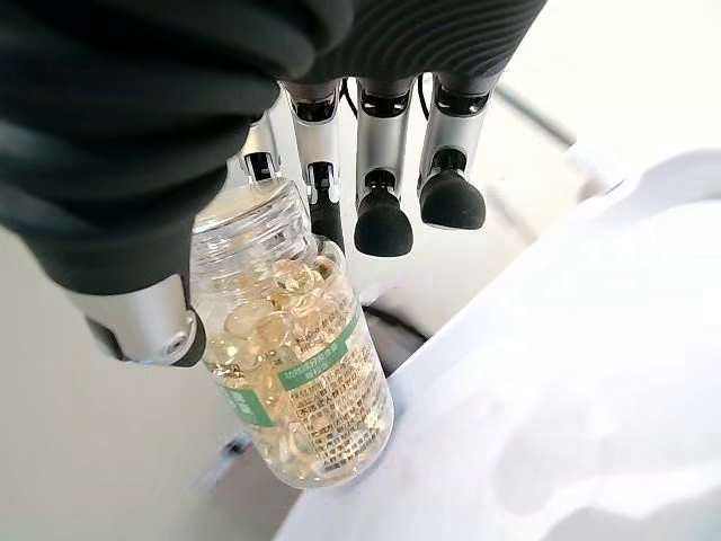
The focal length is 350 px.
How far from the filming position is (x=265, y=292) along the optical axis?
86mm

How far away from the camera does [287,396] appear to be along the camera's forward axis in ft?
0.298

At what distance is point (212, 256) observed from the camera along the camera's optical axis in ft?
0.275

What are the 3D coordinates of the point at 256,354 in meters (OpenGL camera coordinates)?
(-0.025, -0.020, -0.087)

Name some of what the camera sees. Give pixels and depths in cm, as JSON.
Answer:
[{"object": "bottle", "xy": [295, 361], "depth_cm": 8.8}]

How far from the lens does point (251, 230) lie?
84 millimetres

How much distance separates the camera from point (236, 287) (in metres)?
0.086

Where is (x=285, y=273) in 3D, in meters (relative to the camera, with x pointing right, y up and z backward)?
(-0.018, 0.000, -0.088)

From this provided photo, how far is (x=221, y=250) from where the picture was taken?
0.084 meters

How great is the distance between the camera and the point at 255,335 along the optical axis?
8.7cm

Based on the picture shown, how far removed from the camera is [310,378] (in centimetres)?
9.0
